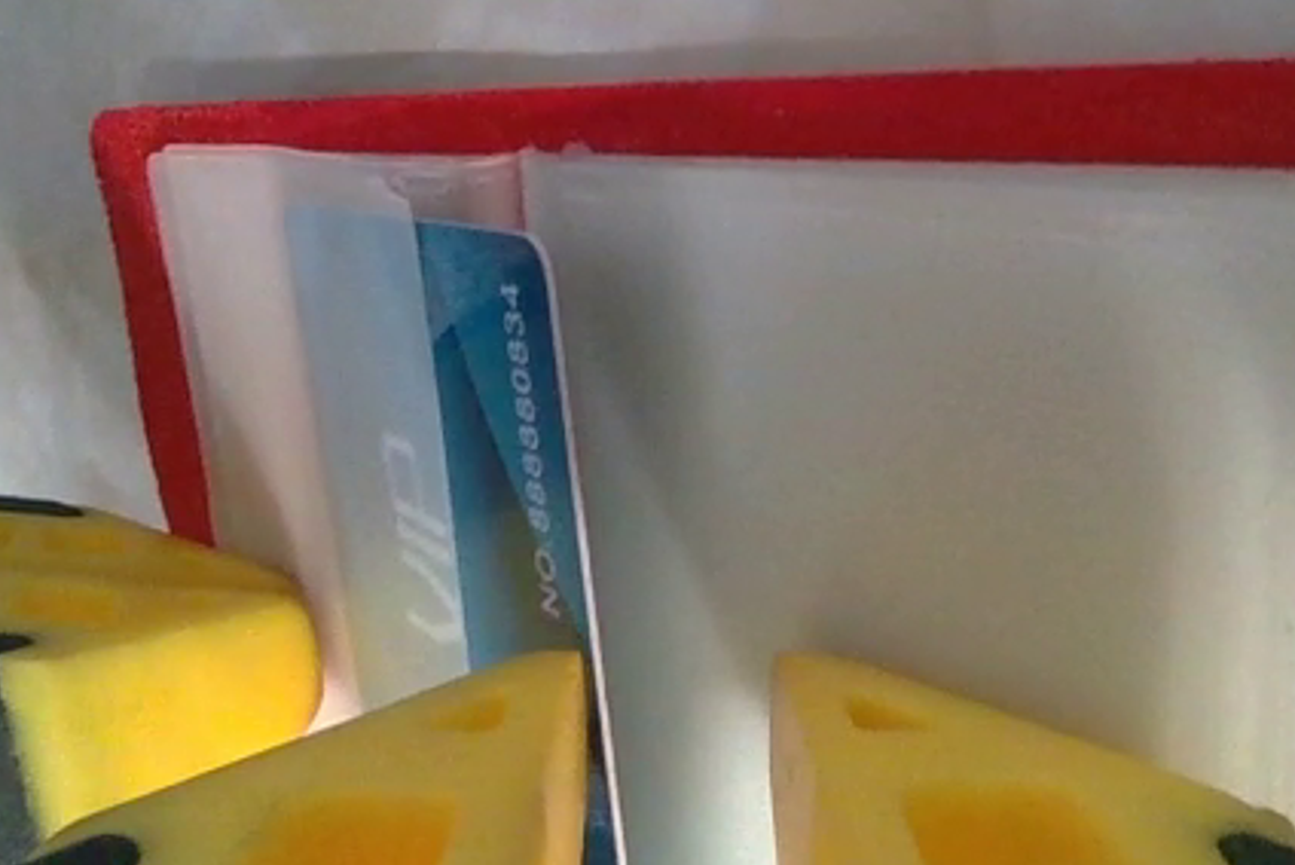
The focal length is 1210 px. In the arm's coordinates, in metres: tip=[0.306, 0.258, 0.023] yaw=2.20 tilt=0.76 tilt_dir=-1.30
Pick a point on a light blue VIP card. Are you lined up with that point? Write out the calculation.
Light blue VIP card: at (474, 530)
Spot straight below the gripper: (744, 675)
Gap right in the picture ≈ -0.029 m
Gap up in the picture ≈ 0.005 m
Picture right, in the arm's axes = (cos(yaw), sin(yaw)) = (cos(2.20), sin(2.20)) = (-0.589, 0.808)
Picture up, in the arm's axes = (-sin(yaw), cos(yaw)) = (-0.808, -0.589)
Move = gap right × picture right + gap up × picture up = -0.029 × (-0.589, 0.808) + 0.005 × (-0.808, -0.589) = (0.013, -0.026) m
Target = tip + move = (0.306, 0.258) + (0.013, -0.026) = (0.319, 0.232) m
Length of the move = √(0.013² + (-0.026)²) = 0.029 m
Lined up (within 0.02 m)? 0.029 ≥ 0.02, so no
